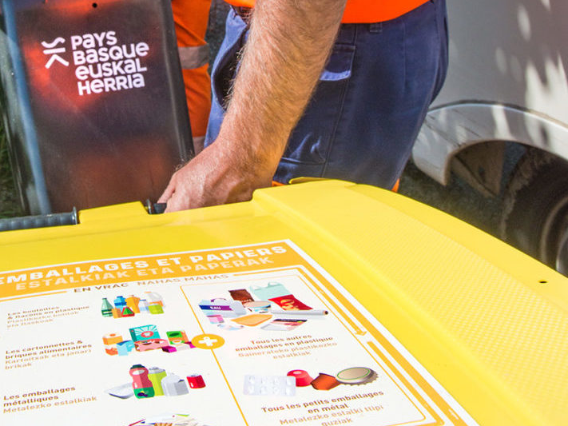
Question: Estimate the distance from the camera to the navy blue work trousers seen at (356, 97).
Answer: 7.0 feet

